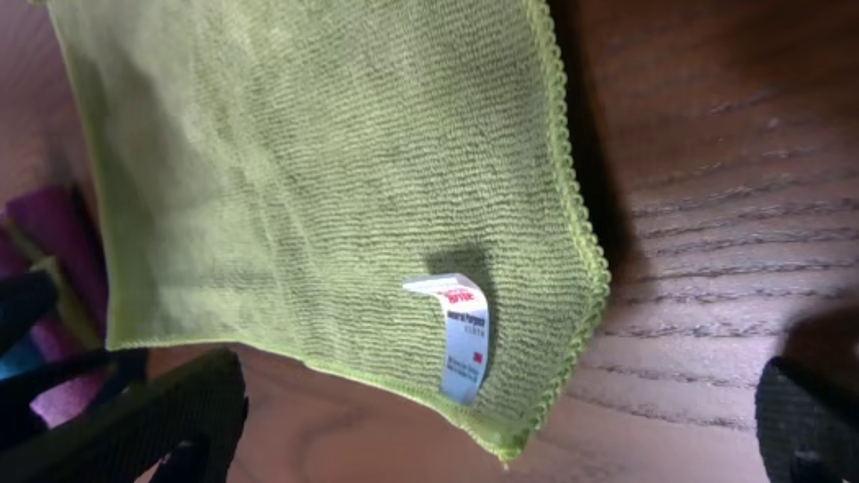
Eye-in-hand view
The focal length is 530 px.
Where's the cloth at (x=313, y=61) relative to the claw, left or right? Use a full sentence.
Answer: With the gripper as reference, the cloth at (x=313, y=61) sits to the left.
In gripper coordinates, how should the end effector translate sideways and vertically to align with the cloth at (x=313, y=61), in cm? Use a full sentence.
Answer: To center the cloth at (x=313, y=61) on the tool axis, the gripper moves 5.5 cm to the left and 4.3 cm up.
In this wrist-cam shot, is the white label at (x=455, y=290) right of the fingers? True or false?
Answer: false
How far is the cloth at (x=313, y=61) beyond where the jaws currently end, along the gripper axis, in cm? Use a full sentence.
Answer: The approach depth from the fingertips to the cloth at (x=313, y=61) is about 8.9 cm.
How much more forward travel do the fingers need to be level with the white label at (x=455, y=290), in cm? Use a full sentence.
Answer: Depth-wise, along the approach, the white label at (x=455, y=290) lies in front of the fingers by 4.5 cm.
